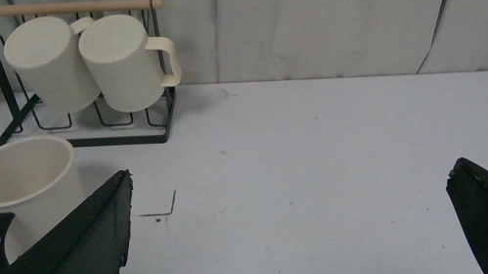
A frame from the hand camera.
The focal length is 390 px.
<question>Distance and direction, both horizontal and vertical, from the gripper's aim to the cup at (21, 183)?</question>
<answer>That's 24.1 centimetres left and 22.2 centimetres down.</answer>
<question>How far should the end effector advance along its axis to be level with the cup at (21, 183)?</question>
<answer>It's 22.1 centimetres.</answer>
